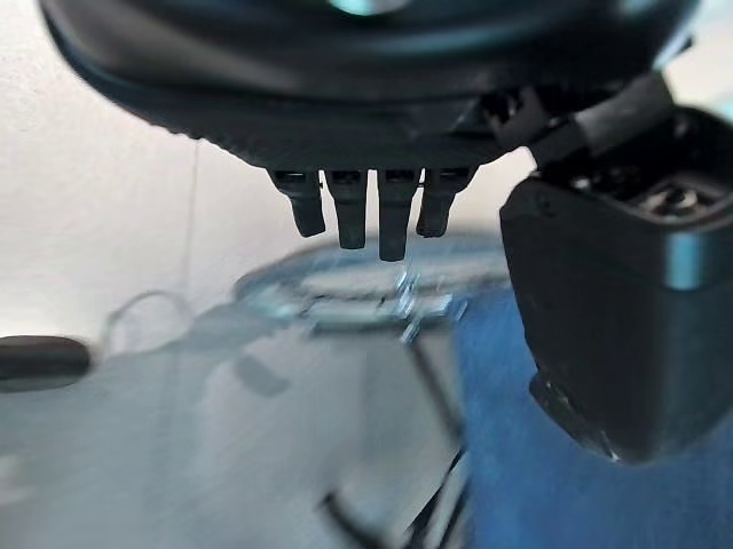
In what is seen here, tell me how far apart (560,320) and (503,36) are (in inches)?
1.91

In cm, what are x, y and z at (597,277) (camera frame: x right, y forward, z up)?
(3.4, 5.5, 0.2)

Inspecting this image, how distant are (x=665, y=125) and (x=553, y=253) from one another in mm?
23

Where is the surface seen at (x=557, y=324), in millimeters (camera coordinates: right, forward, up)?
(34, 68, -7)

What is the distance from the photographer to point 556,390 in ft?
0.257

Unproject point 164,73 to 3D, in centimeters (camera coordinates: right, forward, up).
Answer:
(-3.1, 4.8, 3.0)

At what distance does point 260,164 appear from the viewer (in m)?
0.073

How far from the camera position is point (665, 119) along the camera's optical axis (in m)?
0.046

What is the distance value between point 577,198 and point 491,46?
24 millimetres

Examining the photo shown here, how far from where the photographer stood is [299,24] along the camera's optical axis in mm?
43

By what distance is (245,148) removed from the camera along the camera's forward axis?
0.065 metres

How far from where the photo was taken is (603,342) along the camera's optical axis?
2.41 inches

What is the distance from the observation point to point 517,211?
0.208ft

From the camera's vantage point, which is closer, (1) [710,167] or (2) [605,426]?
(1) [710,167]

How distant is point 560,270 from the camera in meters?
0.061

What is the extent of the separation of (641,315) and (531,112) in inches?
1.35

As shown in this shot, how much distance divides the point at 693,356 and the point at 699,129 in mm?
32

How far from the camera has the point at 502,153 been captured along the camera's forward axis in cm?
6.9

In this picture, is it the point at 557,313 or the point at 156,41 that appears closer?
the point at 156,41

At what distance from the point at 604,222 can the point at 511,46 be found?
0.027 metres

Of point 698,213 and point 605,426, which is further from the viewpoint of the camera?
point 605,426
